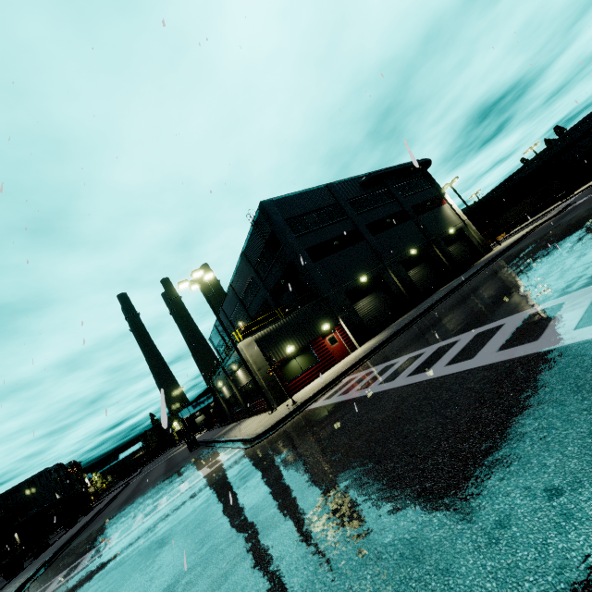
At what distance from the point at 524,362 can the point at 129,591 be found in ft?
29.3

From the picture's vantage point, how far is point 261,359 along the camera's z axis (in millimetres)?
19875

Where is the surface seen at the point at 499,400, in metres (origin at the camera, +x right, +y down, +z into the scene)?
(2.98, 1.54, 4.34)

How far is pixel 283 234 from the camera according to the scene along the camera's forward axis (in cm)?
2514

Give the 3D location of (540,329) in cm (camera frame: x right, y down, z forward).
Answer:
(482, 67, 584)

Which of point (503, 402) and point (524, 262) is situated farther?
point (524, 262)

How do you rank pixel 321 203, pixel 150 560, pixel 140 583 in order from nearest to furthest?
1. pixel 140 583
2. pixel 150 560
3. pixel 321 203

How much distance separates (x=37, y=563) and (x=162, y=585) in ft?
76.4

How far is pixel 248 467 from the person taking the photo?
32.6 feet

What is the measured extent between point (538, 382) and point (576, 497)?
86.9 inches

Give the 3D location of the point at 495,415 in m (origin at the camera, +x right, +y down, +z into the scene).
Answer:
(2.73, 1.64, 4.05)

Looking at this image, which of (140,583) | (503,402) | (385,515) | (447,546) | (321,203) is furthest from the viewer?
(321,203)

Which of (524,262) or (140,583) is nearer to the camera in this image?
(140,583)

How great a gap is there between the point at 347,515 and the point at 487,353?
450 cm

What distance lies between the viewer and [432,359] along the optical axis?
8.58 meters

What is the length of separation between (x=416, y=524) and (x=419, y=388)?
422 cm

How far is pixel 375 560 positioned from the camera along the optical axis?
2.99m

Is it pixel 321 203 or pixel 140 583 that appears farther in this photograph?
pixel 321 203

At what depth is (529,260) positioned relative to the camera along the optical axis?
14.5m

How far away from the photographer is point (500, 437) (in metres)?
3.57

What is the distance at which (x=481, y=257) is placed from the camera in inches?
1393

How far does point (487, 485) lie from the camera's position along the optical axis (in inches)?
118

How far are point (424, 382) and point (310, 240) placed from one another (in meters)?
20.4
